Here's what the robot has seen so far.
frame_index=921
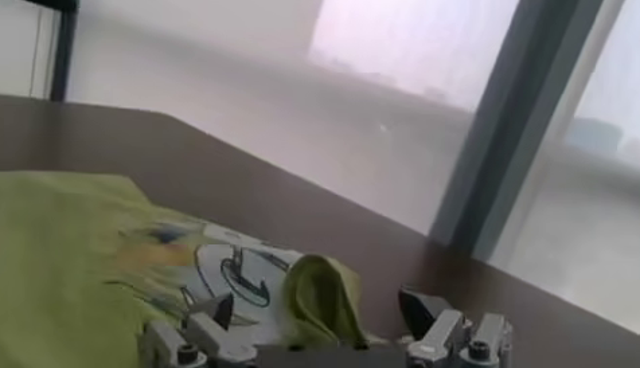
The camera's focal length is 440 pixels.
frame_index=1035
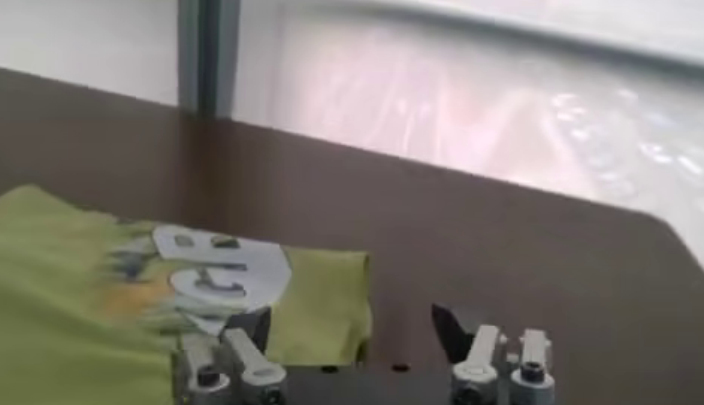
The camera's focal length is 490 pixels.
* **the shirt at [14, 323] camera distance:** 30.4 centimeters
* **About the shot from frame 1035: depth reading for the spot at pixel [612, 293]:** 47.7 centimeters
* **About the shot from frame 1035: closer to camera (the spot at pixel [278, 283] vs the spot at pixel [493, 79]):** the spot at pixel [278, 283]
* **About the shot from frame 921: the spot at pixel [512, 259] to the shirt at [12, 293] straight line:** 66.2 centimeters
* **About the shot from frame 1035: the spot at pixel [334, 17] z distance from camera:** 73.5 centimeters
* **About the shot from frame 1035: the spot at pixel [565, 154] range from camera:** 75.4 centimeters
